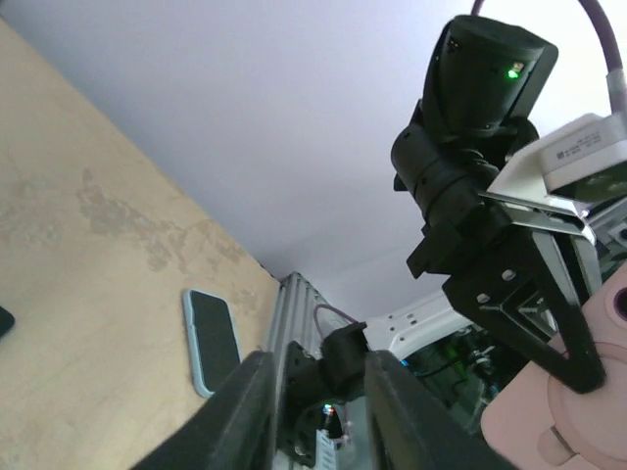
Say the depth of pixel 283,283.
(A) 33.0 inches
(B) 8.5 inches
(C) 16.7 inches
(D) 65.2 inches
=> (A) 33.0 inches
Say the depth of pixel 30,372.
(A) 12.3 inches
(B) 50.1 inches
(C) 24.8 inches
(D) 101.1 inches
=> (A) 12.3 inches
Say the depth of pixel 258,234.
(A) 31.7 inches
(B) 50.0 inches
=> (A) 31.7 inches
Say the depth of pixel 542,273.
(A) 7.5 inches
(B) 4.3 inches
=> (A) 7.5 inches
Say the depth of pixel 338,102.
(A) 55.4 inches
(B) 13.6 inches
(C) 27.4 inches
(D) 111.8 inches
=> (C) 27.4 inches
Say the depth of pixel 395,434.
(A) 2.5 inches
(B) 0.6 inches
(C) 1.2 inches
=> (A) 2.5 inches
